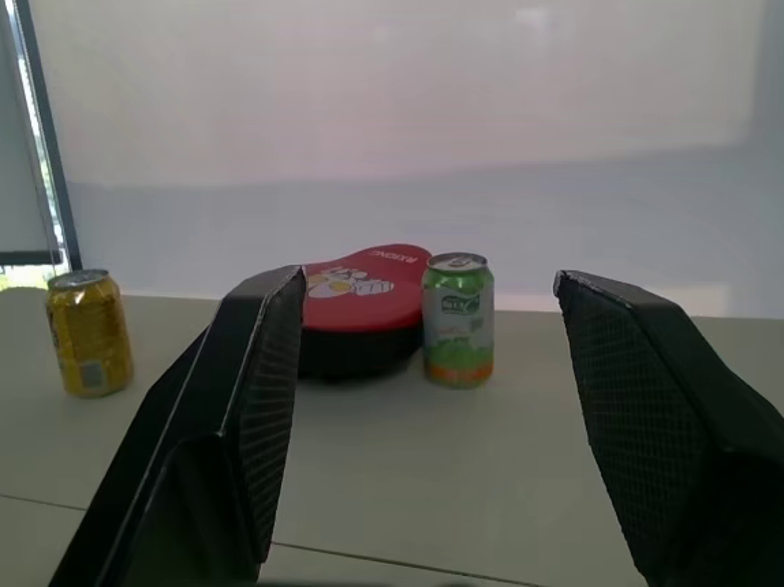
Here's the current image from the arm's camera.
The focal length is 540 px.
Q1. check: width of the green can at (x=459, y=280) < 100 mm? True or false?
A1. True

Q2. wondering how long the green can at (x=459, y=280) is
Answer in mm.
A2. 119 mm

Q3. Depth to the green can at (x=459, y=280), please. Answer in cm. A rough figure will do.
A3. 46 cm

